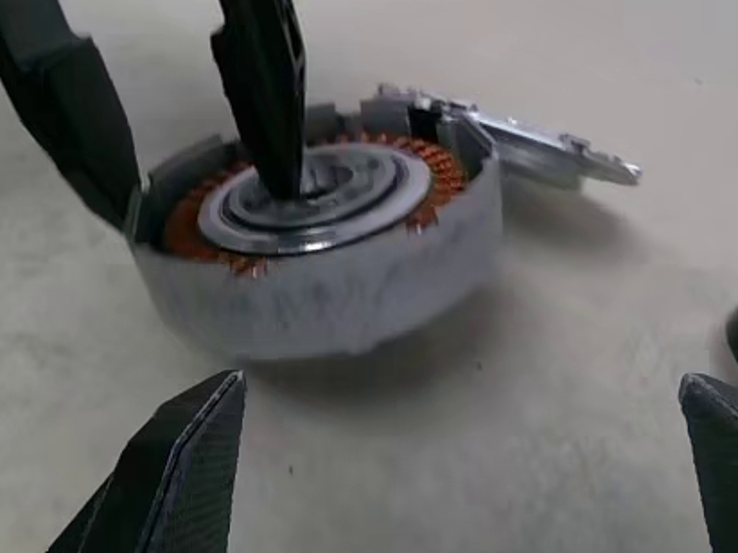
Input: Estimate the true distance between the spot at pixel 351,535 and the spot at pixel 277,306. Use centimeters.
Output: 5.5 centimeters
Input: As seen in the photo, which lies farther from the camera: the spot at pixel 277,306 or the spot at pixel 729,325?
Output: the spot at pixel 729,325
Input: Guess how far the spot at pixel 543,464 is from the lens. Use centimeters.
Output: 17.6 centimeters
